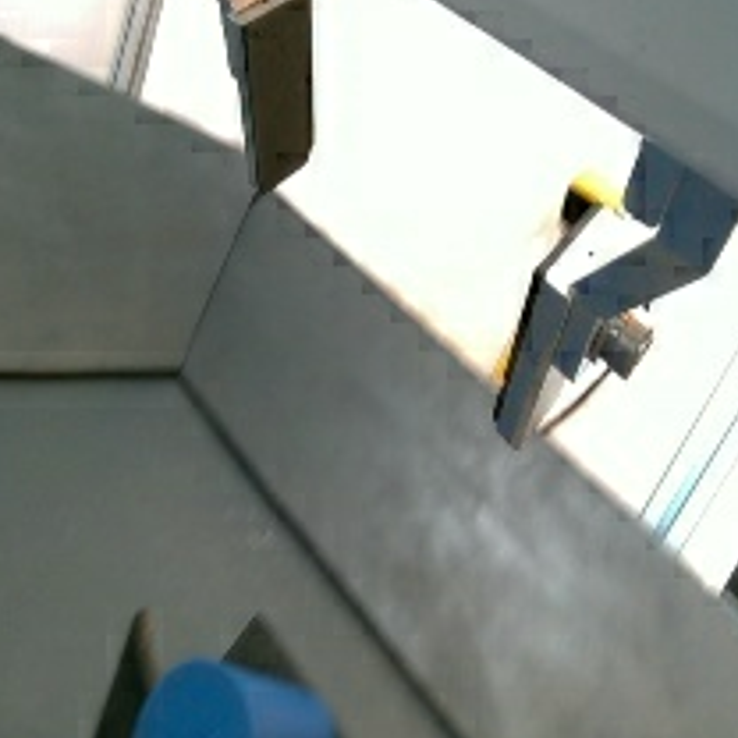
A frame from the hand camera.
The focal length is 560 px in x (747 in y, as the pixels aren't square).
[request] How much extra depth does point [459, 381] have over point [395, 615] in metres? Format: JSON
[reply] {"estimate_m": 0.096}
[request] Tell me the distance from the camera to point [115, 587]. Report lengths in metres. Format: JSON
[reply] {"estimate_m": 0.340}
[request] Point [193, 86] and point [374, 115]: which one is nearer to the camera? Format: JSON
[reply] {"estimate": "point [374, 115]"}
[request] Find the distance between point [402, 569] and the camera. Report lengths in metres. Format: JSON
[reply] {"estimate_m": 0.455}
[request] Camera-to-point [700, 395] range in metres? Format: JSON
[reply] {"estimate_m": 0.530}
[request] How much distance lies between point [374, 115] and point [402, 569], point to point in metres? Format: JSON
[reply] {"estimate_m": 0.435}
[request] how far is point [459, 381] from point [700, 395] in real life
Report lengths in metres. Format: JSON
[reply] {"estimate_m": 0.227}
